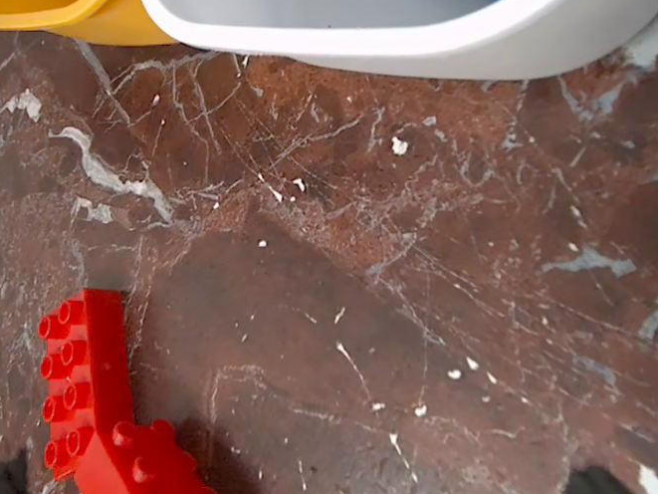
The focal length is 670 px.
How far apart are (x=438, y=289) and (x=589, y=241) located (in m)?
0.045

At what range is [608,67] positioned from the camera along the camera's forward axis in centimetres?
17.7

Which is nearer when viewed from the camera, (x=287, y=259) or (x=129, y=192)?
(x=287, y=259)

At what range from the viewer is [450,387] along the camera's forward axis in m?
0.199

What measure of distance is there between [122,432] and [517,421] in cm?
13.6

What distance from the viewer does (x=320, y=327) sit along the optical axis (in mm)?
230

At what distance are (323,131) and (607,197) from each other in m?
0.098

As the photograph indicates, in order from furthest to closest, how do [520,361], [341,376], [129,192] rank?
[129,192] → [341,376] → [520,361]

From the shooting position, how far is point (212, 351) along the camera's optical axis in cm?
26.0

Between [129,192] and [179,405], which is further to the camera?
[129,192]

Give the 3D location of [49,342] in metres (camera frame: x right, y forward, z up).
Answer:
(-0.124, 0.300, -0.037)

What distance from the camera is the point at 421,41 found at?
5.29 inches

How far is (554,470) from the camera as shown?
0.181 meters

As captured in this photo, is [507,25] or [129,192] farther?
[129,192]

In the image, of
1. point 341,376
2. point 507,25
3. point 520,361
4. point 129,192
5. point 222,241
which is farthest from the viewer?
point 129,192

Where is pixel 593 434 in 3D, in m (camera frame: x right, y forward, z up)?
(0.062, 0.175, -0.039)

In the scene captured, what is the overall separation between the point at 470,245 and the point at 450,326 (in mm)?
22

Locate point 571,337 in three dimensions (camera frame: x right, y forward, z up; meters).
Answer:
(0.060, 0.180, -0.019)

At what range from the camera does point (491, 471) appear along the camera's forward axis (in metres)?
0.191

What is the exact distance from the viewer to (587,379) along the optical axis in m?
0.177

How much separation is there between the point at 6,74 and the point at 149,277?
0.209 meters

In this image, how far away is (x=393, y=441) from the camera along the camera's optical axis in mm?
209

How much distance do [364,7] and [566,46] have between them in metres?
0.089
